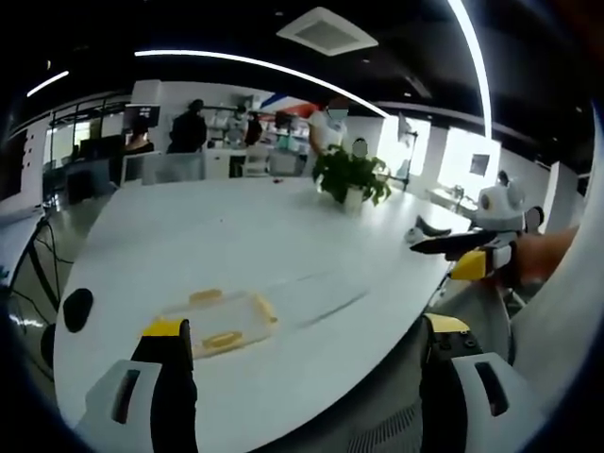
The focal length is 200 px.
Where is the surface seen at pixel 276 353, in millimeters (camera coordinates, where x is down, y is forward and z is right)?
(186, 249, -46)

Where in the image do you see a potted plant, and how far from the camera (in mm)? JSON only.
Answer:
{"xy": [351, 177], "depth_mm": 843}

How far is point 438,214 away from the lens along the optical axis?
50.90 inches

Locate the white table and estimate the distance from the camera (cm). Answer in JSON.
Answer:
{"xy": [283, 226], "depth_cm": 64.9}

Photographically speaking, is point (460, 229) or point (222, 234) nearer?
point (222, 234)

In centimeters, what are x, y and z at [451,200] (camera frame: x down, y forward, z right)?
(-47.4, 292.2, 261.4)

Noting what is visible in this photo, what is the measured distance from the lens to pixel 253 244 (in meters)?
0.518

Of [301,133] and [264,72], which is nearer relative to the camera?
[264,72]

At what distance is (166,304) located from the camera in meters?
0.270

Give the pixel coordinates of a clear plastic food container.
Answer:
(219, 322)

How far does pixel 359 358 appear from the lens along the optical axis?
0.844 ft

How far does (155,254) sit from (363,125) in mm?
6628

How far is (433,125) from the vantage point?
4289 millimetres

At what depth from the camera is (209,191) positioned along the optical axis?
2.900ft

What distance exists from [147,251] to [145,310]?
200 mm

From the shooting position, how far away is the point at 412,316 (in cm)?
35.0

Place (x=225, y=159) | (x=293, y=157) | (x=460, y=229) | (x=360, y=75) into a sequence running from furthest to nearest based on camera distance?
(x=360, y=75), (x=293, y=157), (x=225, y=159), (x=460, y=229)

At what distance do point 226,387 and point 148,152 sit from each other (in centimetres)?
211.8

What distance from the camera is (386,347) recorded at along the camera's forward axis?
27.8 centimetres

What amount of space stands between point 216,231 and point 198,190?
467 mm
